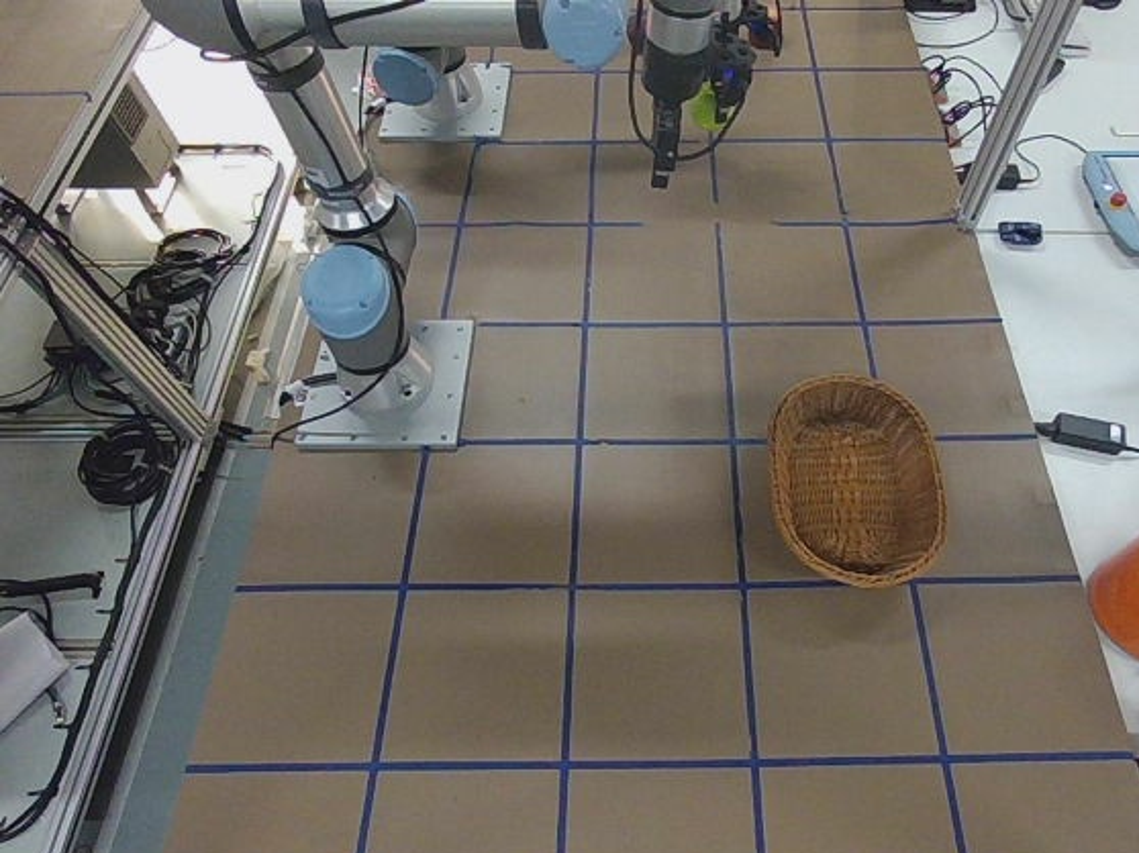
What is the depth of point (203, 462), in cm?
198.0
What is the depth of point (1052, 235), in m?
1.509
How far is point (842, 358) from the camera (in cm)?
126.2
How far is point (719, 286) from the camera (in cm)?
134.6
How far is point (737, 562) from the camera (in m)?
1.084
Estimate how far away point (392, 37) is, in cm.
71.1
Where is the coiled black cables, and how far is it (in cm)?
(123, 464), 199.2 cm
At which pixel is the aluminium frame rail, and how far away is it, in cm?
(29, 258), 142.5 cm
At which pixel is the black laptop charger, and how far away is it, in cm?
(1103, 435), 124.8 cm
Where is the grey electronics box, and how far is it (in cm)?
(137, 147), 220.3 cm
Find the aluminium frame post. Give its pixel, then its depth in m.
(1044, 43), 1.101 m
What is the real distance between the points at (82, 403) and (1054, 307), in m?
2.370
